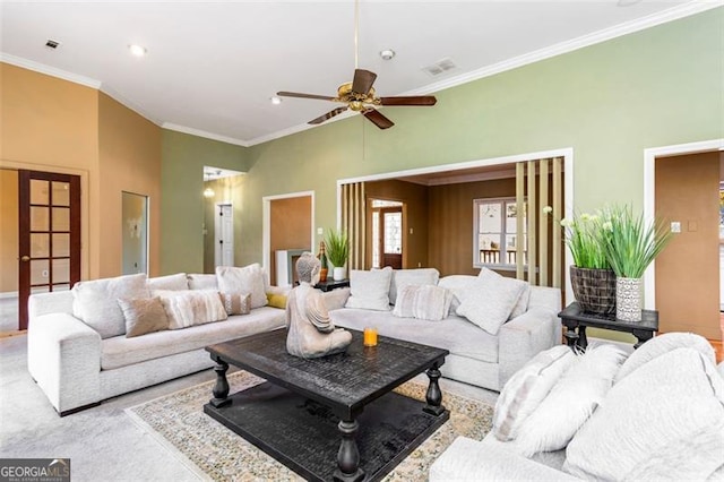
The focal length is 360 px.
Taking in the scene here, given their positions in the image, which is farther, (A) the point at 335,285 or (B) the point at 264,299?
(A) the point at 335,285

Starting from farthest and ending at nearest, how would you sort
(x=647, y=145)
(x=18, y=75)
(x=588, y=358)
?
(x=18, y=75) > (x=647, y=145) > (x=588, y=358)

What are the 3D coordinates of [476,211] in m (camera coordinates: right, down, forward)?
(2.62, -0.68, 8.12)

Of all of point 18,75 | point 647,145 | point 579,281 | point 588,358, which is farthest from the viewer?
point 18,75

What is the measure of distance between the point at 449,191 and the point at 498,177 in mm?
1205

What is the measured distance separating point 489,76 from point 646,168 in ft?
6.54

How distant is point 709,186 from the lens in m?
4.30

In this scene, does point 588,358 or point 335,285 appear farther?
point 335,285

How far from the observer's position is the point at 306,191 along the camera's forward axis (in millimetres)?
6531

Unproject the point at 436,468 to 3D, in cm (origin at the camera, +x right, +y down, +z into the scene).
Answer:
(22, 68, 107)

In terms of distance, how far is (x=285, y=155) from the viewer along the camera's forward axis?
22.6 ft

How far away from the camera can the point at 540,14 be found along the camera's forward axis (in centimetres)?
329

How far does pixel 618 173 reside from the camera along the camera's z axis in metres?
3.59

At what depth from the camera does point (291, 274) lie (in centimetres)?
749

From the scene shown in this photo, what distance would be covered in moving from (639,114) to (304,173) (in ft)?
15.9

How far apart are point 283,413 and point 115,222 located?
4485mm

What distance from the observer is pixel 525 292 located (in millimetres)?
3357

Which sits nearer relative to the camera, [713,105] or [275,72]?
[713,105]

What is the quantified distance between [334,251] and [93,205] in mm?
3429

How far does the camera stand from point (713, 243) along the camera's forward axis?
429 cm

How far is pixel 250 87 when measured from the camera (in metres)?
4.93

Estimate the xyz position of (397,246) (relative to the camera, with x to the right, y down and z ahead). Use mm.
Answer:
(912, 130, 9117)

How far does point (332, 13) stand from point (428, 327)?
9.87 ft
